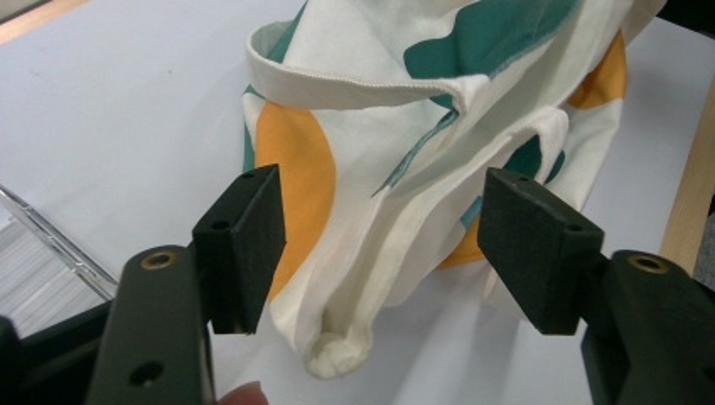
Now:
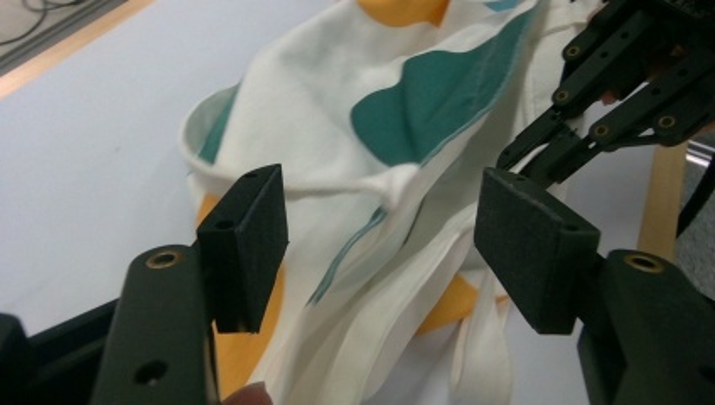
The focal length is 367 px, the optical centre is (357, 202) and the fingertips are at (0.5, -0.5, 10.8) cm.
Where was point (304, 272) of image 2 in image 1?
[355, 186]
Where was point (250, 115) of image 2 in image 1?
[314, 35]
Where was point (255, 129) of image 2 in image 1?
[318, 49]
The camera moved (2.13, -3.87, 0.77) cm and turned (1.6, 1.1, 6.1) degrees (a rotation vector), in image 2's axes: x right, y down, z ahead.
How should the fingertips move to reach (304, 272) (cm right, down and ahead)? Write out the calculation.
Match in image 1: (355, 186)
Lens distortion: small
Corrected for the turn = (355, 186) rotated by (-1.6, -1.1, -6.1) degrees = (347, 197)
Disparity in y = 197 - 272 = -75 px
Pixels from centre = 197 - 202 = -5 px
Depth = (focal length · move down - pixels from centre · move ahead) / disparity = (367 · (-3.87) - (-5) · 0.77) / (-75) = (-1420.29 - (-3.85)) / (-75) = -1416.44 / (-75) = 18.9 cm
Right of the camera = (x - centre x) · depth / focal length = (304 - 357) · 18.9 / 367 = -2.7 cm
Down from the camera = (y - centre y) · depth / focal length = (272 - 202) · 18.9 / 367 = 3.6 cm
Offset = (right, down, depth) - fingertips = (-2.7, 3.6, 18.9) - (0.5, -0.5, 10.8) = (-3.2, 4.1, 8.1) cm
Between the fingers? no
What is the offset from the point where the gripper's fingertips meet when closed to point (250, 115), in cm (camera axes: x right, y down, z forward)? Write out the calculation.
Match in image 1: (314, 35)
Lens distortion: small
Corrected for the turn = (314, 35) rotated by (-1.6, -1.1, -6.1) degrees = (291, 53)
Disparity in y = 53 - 115 = -62 px
Pixels from centre = 53 - 202 = -149 px
Depth = (focal length · move down - pixels from centre · move ahead) / disparity = (367 · (-3.87) - (-149) · 0.77) / (-62) = (-1420.29 - (-114.73)) / (-62) = -1305.56 / (-62) = 21.1 cm
Right of the camera = (x - centre x) · depth / focal length = (250 - 357) · 21.1 / 367 = -6.2 cm
Down from the camera = (y - centre y) · depth / focal length = (115 - 202) · 21.1 / 367 = -5.0 cm
Offset = (right, down, depth) - fingertips = (-6.2, -5.0, 21.1) - (0.5, -0.5, 10.8) = (-6.7, -4.5, 10.3) cm
Between the fingers? no
